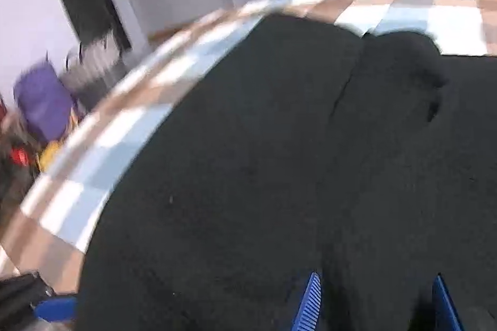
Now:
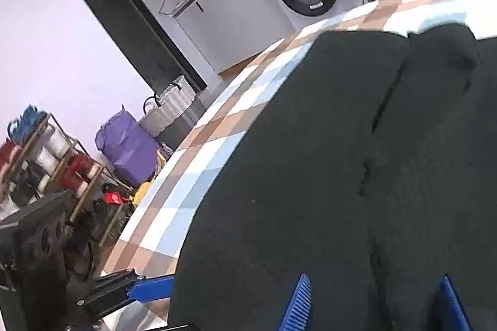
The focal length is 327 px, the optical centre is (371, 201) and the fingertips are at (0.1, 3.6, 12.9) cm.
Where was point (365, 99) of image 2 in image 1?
[315, 94]
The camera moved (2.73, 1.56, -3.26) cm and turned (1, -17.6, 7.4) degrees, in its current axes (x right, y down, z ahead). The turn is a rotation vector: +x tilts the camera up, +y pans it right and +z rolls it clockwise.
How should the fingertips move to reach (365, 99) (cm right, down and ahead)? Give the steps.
Match in image 1: (315, 94)
Lens distortion: small
Corrected for the turn = (315, 94) rotated by (-1, 17.6, -7.4) degrees = (403, 103)
Disparity in x = 403 − 365 = 38 px
Pixels from centre = 403 − 371 = 32 px
Depth = (focal length × move right − pixels from centre × move ahead) / disparity = (327 × 2.73 − 32 × (-3.26)) / 38 = (892.71 − (-104.32)) / 38 = 997.03 / 38 = 26.2 cm
Right of the camera ≈ -0.5 cm
Down from the camera ≈ -8.5 cm
Offset = (right, down, depth) − fingertips = (-0.5, -8.5, 26.2) − (0.1, 3.6, 12.9) = (-0.6, -12.1, 13.3) cm
Between the fingers? no
